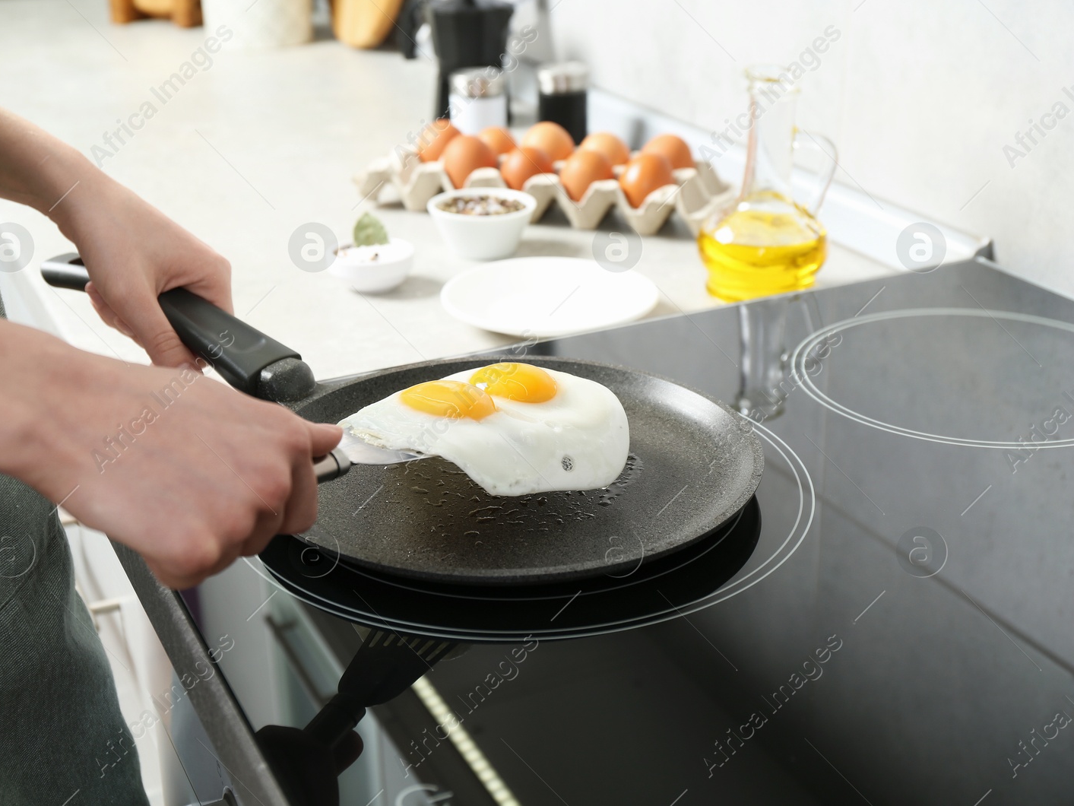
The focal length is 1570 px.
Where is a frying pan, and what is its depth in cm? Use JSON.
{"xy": [451, 505], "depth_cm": 78.1}
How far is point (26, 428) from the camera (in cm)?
60.9
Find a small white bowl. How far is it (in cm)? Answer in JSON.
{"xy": [482, 226], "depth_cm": 113.7}
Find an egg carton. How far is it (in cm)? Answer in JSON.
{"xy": [550, 191], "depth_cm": 122.6}
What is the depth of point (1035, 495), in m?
0.797
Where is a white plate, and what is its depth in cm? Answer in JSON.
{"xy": [548, 295], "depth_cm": 109.6}
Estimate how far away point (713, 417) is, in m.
0.829
